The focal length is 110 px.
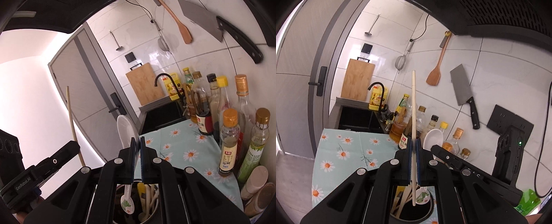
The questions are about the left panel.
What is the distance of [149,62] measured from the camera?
916 millimetres

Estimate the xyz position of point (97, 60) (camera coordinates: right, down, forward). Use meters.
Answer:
(-0.440, -0.594, 1.007)

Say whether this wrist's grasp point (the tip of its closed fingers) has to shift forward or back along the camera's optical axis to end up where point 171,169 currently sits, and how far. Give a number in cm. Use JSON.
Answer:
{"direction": "back", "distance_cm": 6.2}

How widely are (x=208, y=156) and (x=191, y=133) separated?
6.49 inches

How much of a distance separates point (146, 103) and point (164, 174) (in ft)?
3.342

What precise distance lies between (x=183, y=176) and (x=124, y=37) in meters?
1.135

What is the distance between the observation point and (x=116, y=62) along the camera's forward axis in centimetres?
97.6

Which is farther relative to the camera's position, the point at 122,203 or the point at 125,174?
the point at 122,203

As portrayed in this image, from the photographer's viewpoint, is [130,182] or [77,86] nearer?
[130,182]

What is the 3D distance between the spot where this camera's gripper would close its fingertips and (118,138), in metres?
1.316

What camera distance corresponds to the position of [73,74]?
112.1 cm

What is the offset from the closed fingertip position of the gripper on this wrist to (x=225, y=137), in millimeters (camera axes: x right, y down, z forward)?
(189, 12, 34)

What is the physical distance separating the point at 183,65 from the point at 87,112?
123.8cm

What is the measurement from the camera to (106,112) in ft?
4.122

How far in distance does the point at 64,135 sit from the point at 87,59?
1.072 m

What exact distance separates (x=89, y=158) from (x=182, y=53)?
177.0 cm

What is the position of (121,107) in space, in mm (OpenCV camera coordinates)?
(-172, -81, 1173)

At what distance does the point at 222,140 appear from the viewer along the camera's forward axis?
177 millimetres

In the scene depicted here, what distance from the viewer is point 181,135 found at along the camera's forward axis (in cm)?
47.0

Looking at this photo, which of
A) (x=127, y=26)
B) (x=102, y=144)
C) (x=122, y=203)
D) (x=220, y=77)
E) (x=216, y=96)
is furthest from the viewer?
(x=102, y=144)

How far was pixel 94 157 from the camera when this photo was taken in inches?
61.06

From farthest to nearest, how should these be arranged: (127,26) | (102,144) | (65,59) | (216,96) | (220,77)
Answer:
(102,144) > (65,59) > (127,26) > (216,96) > (220,77)

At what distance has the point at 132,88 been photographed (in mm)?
1031

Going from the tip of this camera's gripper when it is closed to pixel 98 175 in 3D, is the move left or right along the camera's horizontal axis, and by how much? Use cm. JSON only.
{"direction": "left", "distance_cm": 3.2}

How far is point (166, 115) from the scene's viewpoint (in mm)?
1006

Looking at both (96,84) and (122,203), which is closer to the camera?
(122,203)

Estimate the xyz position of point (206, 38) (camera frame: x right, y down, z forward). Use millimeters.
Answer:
(216, -237, 211)
